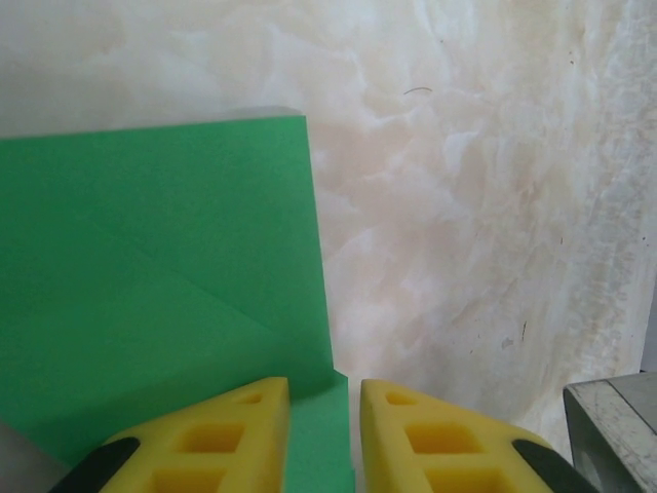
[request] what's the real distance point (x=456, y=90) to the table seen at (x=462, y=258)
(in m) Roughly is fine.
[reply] 0.06 meters
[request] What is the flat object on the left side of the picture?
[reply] A green sheet of paper
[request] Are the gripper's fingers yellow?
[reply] Yes, the gripper's fingers are yellow.
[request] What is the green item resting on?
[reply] The green item is resting on a pale, marble-look surface.
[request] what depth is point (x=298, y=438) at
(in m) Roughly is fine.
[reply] 0.10 meters
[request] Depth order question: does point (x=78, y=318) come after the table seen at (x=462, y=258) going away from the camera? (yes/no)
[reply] No
